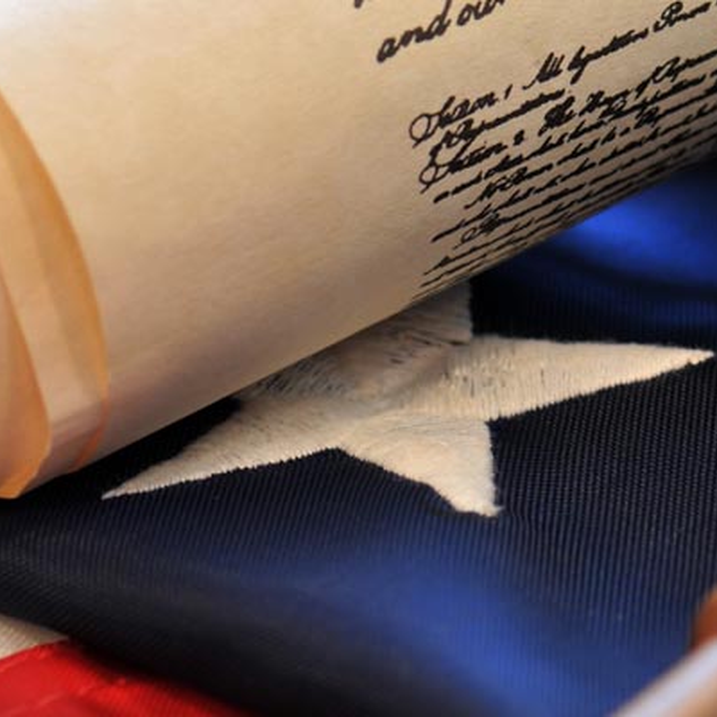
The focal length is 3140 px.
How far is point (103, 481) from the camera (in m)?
0.255
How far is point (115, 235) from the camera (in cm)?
23.5
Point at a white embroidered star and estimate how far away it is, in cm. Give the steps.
Position in the image: (411, 404)
Edge pixels: (110, 493), (707, 352)
Span in pixels = √((707 − 110)² + (493 − 352)²) = 613 px
Actual span ≈ 5.2 cm
Distance = focal length × actual span ÷ span in pixels = 3140 × 5.2 ÷ 613 = 26.6 cm
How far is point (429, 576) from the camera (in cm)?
24.0
